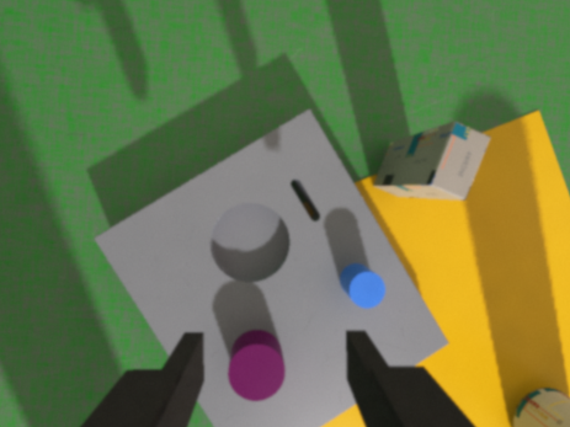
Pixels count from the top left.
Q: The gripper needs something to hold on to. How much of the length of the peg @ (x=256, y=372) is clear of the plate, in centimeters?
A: Roughly 2 cm
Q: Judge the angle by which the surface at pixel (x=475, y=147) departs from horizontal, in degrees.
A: Roughly 0°
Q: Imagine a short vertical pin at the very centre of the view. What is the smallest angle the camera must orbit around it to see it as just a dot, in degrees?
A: Roughly 7°
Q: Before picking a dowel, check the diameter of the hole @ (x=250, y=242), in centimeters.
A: Roughly 5 cm
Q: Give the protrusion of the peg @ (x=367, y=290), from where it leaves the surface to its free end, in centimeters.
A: Roughly 2 cm
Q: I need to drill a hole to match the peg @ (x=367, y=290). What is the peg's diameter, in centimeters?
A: Roughly 2 cm
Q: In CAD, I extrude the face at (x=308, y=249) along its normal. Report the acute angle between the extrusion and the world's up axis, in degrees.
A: Roughly 0°
